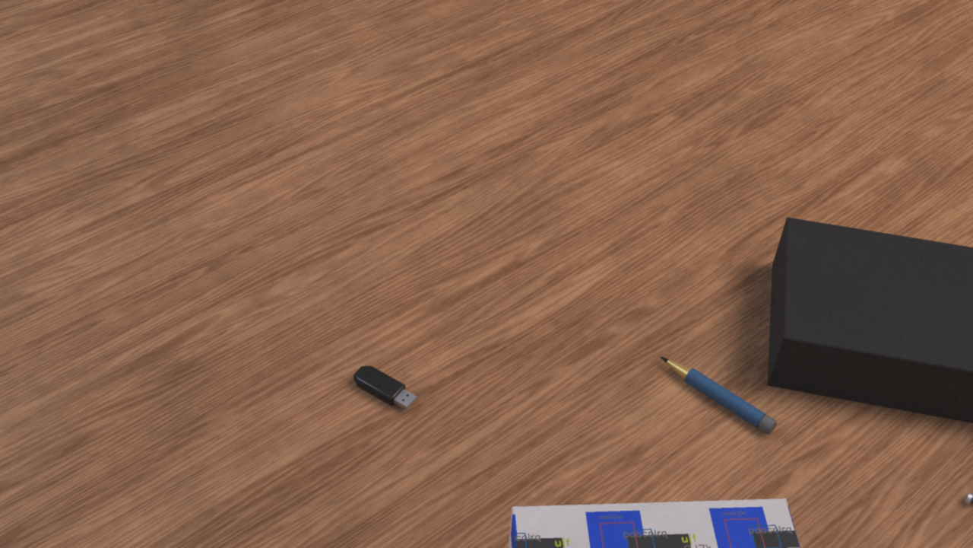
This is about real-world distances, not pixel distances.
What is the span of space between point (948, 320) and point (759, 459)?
0.574ft

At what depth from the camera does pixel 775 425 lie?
2.495 ft

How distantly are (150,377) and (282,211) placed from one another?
199mm

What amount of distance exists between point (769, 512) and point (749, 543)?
2.7 centimetres

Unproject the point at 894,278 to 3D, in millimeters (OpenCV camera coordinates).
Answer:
(307, 4, 801)

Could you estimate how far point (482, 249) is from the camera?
88.9 cm

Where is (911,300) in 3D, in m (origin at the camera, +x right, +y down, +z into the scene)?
(0.314, 0.019, 0.786)

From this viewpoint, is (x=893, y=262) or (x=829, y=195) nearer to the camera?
(x=893, y=262)

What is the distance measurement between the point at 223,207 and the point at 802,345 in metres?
0.491

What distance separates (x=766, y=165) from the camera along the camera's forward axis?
0.979 m

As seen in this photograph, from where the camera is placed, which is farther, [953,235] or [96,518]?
[953,235]

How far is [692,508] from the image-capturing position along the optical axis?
0.650m

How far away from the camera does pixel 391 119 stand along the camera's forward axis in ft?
3.320

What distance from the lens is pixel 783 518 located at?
0.647 metres

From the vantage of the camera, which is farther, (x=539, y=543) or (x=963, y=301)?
(x=963, y=301)

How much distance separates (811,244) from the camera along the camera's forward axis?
2.707ft

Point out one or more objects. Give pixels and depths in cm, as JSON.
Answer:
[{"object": "plug", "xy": [383, 387], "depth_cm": 77.0}]

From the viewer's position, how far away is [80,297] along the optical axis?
0.837 meters
